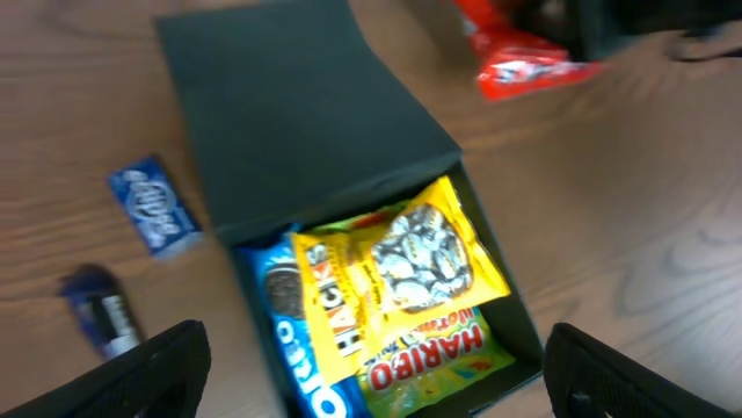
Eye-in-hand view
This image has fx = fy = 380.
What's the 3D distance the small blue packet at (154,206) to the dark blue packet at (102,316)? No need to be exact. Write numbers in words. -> Nine centimetres
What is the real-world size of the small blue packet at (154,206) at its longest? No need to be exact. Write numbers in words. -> Eight centimetres
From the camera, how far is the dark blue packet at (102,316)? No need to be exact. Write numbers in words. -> Twenty-six centimetres
